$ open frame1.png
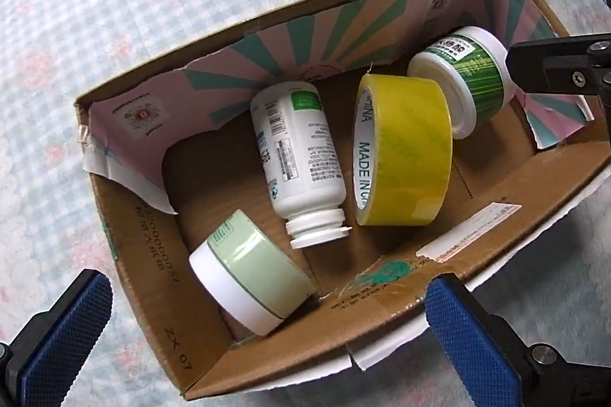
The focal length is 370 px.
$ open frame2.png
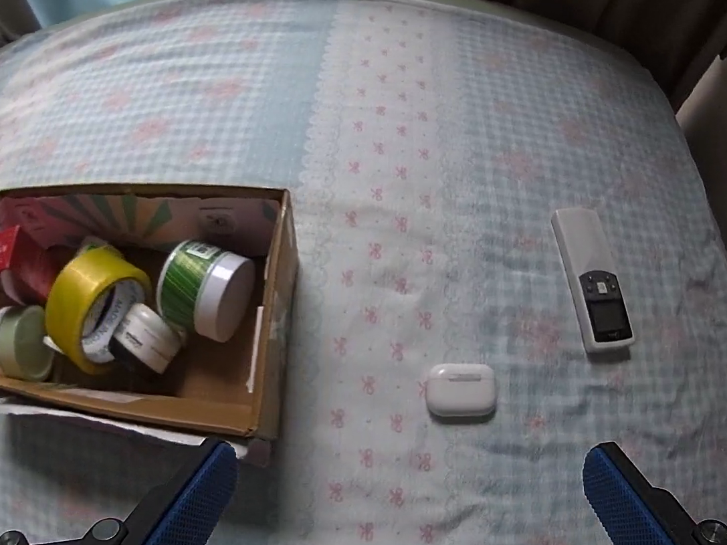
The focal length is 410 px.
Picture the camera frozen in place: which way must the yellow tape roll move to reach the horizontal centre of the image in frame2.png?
Right.

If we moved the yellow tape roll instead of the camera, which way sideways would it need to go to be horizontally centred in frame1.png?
Left.

